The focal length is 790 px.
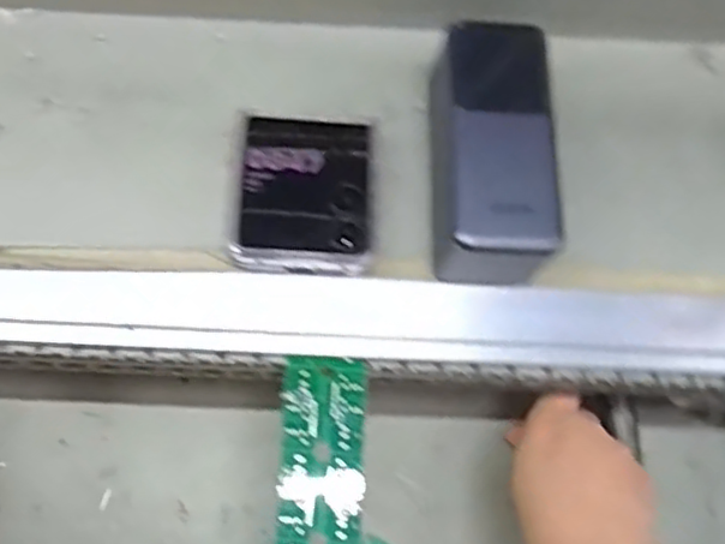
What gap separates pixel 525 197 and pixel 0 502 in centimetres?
35.3

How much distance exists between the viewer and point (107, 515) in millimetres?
463

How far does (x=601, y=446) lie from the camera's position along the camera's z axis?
44.4 centimetres

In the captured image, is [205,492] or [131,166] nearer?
[131,166]

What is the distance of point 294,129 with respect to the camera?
0.428 meters

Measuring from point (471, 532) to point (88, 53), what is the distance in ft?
1.200

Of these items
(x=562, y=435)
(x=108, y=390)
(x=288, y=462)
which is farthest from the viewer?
(x=108, y=390)

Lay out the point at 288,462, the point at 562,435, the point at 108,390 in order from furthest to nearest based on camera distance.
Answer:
1. the point at 108,390
2. the point at 562,435
3. the point at 288,462

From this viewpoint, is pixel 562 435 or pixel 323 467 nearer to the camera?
pixel 323 467

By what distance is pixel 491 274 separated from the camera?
427 mm

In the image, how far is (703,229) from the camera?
18.71 inches

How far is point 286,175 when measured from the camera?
0.415 meters

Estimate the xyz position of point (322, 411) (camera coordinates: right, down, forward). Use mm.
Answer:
(-22, 72, 402)

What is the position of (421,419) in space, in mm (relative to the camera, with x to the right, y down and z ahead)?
(36, 93, 501)

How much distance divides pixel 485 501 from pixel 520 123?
0.761 ft

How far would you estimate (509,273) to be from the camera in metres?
0.427

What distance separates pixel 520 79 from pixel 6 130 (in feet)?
0.913

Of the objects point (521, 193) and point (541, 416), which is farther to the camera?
point (541, 416)

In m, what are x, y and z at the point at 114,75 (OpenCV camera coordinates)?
(-0.142, -0.113, 0.439)

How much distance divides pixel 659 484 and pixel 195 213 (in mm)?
343

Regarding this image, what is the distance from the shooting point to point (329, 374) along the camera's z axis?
409 mm

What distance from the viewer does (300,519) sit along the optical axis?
0.382 metres

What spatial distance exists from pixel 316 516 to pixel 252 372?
0.296 ft
